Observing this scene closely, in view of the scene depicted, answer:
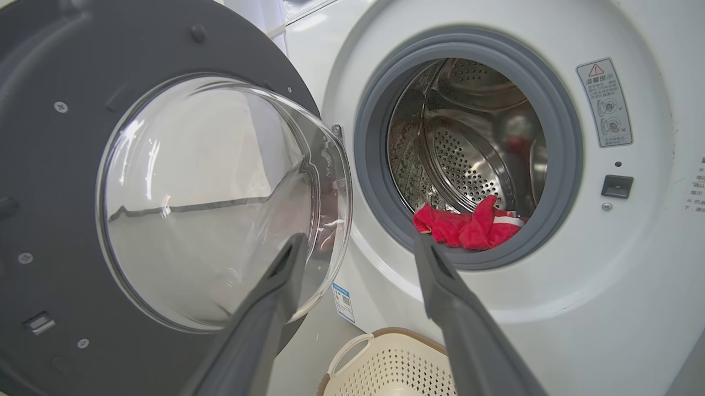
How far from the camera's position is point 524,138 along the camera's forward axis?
593 mm

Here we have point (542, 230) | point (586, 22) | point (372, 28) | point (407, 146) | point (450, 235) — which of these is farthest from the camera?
point (407, 146)

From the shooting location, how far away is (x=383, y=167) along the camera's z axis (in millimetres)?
517

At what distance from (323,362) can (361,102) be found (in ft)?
1.85

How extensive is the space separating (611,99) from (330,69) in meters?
0.36

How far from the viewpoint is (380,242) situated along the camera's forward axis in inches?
20.33

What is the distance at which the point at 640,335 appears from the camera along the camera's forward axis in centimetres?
25.4

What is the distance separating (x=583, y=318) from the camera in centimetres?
29.0

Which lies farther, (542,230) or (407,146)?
(407,146)

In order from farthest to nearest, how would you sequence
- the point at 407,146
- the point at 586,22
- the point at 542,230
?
the point at 407,146, the point at 542,230, the point at 586,22

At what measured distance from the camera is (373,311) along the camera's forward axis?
0.59 meters

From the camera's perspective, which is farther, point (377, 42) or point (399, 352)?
point (399, 352)

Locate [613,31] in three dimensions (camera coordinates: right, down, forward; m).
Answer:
(0.220, -0.137, 0.209)

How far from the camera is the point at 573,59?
0.24 m

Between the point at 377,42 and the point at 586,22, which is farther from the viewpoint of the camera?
the point at 377,42

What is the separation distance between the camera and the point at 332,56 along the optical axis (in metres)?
0.42

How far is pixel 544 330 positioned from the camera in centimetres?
32.7

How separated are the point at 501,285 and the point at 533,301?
42mm

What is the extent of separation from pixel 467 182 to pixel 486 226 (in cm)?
33.7

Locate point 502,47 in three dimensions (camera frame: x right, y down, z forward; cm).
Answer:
(15.9, -15.5, 27.4)

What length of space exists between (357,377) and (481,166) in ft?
1.81

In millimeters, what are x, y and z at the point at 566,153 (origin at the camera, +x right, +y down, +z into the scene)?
(220, -43, 267)

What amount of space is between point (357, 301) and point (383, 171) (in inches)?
12.37
